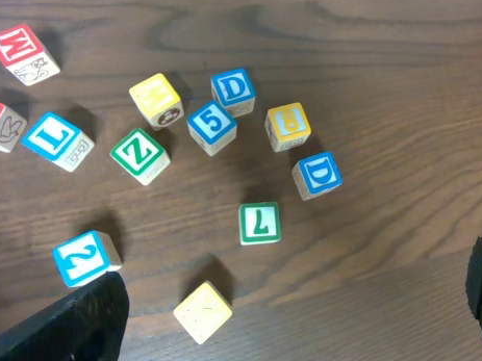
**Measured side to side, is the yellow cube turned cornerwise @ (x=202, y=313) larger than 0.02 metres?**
Yes

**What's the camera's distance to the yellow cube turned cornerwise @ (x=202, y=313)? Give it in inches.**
The range from the camera to the yellow cube turned cornerwise @ (x=202, y=313) is 9.4 inches.

